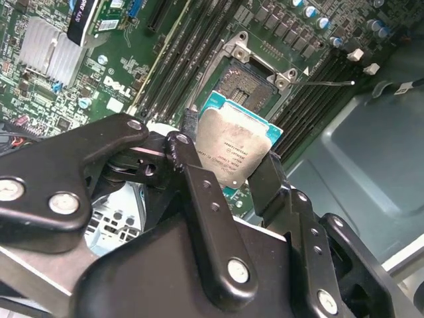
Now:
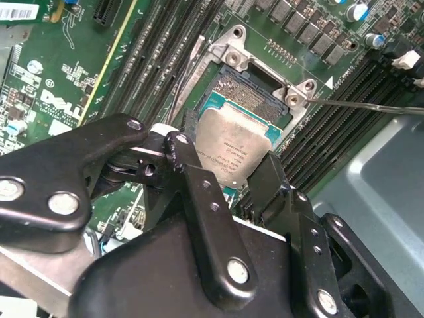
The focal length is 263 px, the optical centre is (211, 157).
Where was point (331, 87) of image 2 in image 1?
[307, 74]
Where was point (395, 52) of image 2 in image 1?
[347, 49]
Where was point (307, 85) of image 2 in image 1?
[290, 73]
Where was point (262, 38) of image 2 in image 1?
[258, 40]
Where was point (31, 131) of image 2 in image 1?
[94, 106]
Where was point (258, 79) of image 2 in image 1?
[256, 68]
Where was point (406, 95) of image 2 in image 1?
[361, 80]
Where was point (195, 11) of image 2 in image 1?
[214, 22]
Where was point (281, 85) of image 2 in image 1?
[272, 73]
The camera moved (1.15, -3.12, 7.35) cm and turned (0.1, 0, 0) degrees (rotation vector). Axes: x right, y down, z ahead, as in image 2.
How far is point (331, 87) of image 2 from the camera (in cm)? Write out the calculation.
Same point in image 1: (307, 74)
Lens distortion: small
With the camera's turn undone = (307, 74) rotated by (-0.1, 0, 0) degrees = (307, 75)
Parallax in x = 307 − 331 = -24 px
Pixels from centre = 307 − 211 = 96 px
Depth = (focal length × move right − pixels from centre × move ahead) / parallax = (263 × 1.15 − 96 × 7.35) / (-24) = (302.45 − 705.6) / (-24) = -403.15 / (-24) = 16.8 cm
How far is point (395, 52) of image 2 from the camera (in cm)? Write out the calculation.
Same point in image 1: (347, 49)
Lens distortion: small
With the camera's turn undone = (347, 49) rotated by (-0.1, 0, 0) degrees = (347, 50)
Parallax in x = 347 − 395 = -48 px
Pixels from centre = 347 − 211 = 136 px
Depth = (focal length × move right − pixels from centre × move ahead) / parallax = (263 × 1.15 − 136 × 7.35) / (-48) = (302.45 − 999.6) / (-48) = -697.15 / (-48) = 14.5 cm
